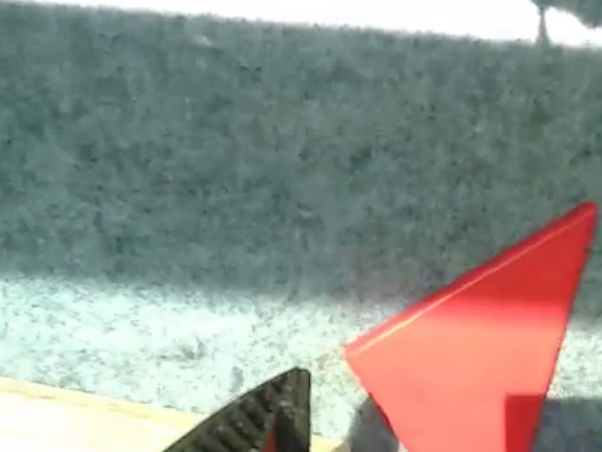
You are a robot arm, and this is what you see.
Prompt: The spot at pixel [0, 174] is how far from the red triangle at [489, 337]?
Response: 127 millimetres

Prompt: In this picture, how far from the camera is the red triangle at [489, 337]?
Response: 150 millimetres

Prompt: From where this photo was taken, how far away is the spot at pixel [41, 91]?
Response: 164 millimetres

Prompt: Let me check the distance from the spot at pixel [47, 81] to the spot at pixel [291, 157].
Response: 62 millimetres

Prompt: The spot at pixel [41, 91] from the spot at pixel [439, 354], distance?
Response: 116 millimetres

